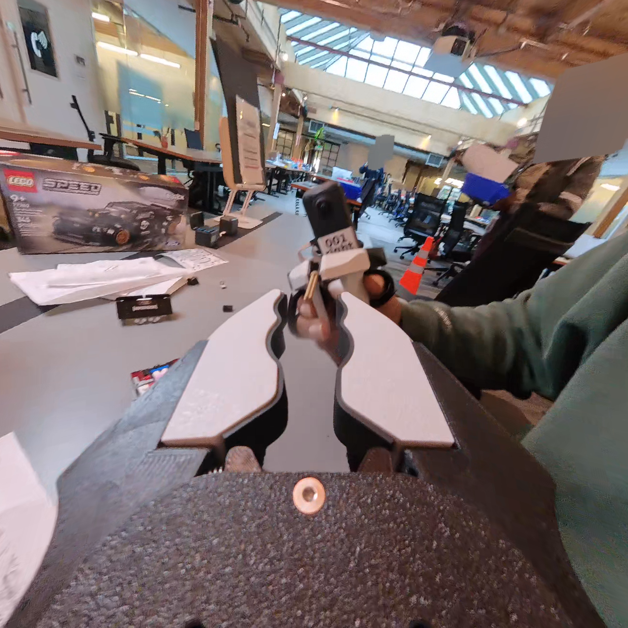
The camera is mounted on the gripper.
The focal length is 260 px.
If you measured straight from pixel [493, 252] to pixel [310, 269] with a ruler, what would you get in centimetres? -> About 84.9 cm.
Determine whether pixel [310, 269] or pixel [446, 34] is closer to the camera. -> Pixel [310, 269].
quick q: pixel [132, 392] under 10 cm from the cam? -> No.
Say the depth of pixel [240, 337]. I need it in centimetres. -> About 9.4 cm.
Estimate depth: pixel [429, 209]. I need it in centimetres. -> About 415.5 cm.
